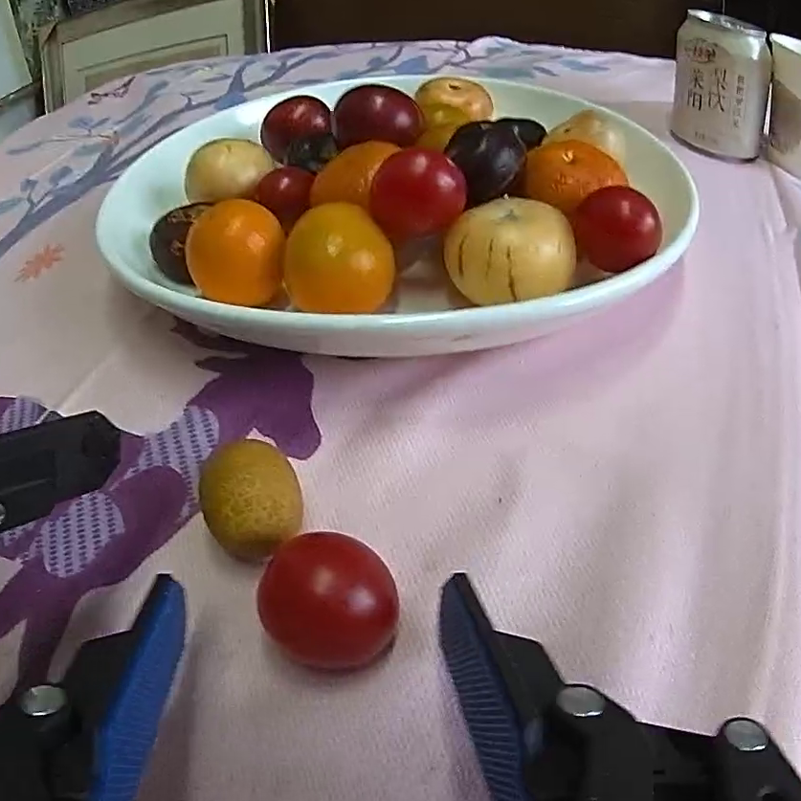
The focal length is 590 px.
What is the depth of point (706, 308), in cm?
18.4
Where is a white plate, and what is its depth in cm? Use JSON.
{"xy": [647, 269], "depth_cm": 14.9}
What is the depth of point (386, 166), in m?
0.171
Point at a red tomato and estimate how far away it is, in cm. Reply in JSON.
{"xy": [328, 599], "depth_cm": 11.5}
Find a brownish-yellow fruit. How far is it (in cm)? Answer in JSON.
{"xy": [250, 497], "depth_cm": 13.7}
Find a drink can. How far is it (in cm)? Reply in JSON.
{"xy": [721, 82], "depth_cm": 23.8}
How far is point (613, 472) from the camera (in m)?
0.148
